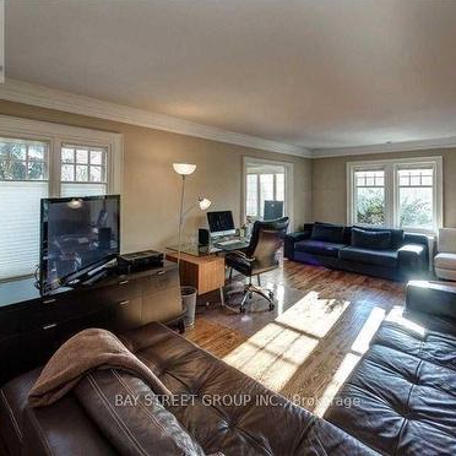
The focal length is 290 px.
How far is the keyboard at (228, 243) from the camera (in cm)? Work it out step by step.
Opposite edges: (214, 246), (246, 242)
Actual size ≈ 45.3 cm
Size in pixels = sqrt((246 - 214)^2 + (246 - 242)^2) = 32 px
Depth = focal length * actual size / size in pixels = 290 * 45.3 / 32 = 410.5 cm
